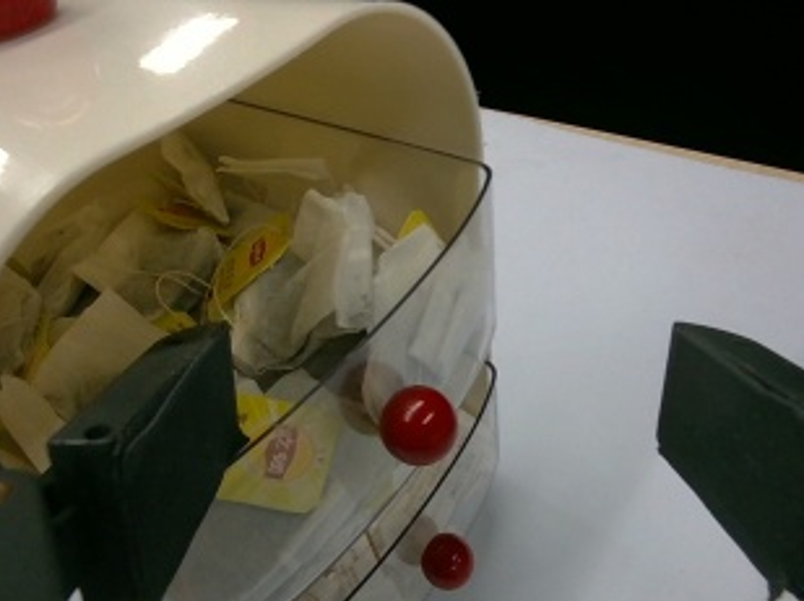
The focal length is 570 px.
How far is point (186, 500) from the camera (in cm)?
7.6
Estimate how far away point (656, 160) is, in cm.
43.0
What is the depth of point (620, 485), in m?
0.253
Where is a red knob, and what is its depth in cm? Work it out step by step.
Location: (446, 555)
Endpoints: (447, 534), (447, 589)
Size in pixels = 589 − 534 = 55 px
Actual size ≈ 1.8 cm
Distance = focal length × actual size ÷ size in pixels = 570 × 1.8 ÷ 55 = 18.7 cm
